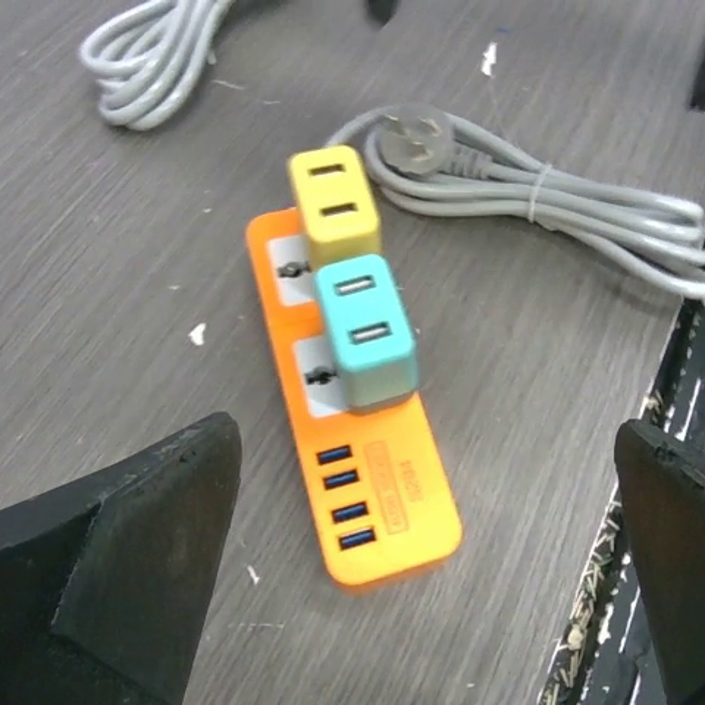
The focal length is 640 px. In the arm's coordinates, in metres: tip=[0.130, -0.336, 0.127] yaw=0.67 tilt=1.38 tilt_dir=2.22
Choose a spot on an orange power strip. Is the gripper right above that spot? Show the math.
Orange power strip: pixel (370, 461)
Spot straight below the gripper: (412, 522)
Gap right in the image: about -0.015 m
Gap up in the image: about 0.021 m
Image right, in the arm's axes = (cos(yaw), sin(yaw)) = (cos(0.67), sin(0.67)) = (0.784, 0.621)
Image up, in the arm's axes = (-sin(yaw), cos(yaw)) = (-0.621, 0.784)
Move = gap right * image right + gap up * image up = -0.015 * (0.784, 0.621) + 0.021 * (-0.621, 0.784) = (-0.025, 0.007) m
New position = tip + move = (0.130, -0.336) + (-0.025, 0.007) = (0.105, -0.329) m
Length of the move = sqrt((-0.025)^2 + 0.007^2) = 0.026 m
Lined up (within 0.02 m)? 0.026 >= 0.02, so no
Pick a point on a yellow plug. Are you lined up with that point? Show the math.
Yellow plug: pixel (331, 190)
Spot straight below the gripper: (412, 522)
Gap right in the image: about -0.032 m
Gap up in the image: about 0.103 m
Image right, in the arm's axes = (cos(yaw), sin(yaw)) = (cos(0.67), sin(0.67)) = (0.784, 0.621)
Image up, in the arm's axes = (-sin(yaw), cos(yaw)) = (-0.621, 0.784)
Move = gap right * image right + gap up * image up = -0.032 * (0.784, 0.621) + 0.103 * (-0.621, 0.784) = (-0.089, 0.061) m
New position = tip + move = (0.130, -0.336) + (-0.089, 0.061) = (0.041, -0.275) m
Length of the move = sqrt((-0.089)^2 + 0.061^2) = 0.108 m
Lined up (within 0.02 m)? 0.108 >= 0.02, so no
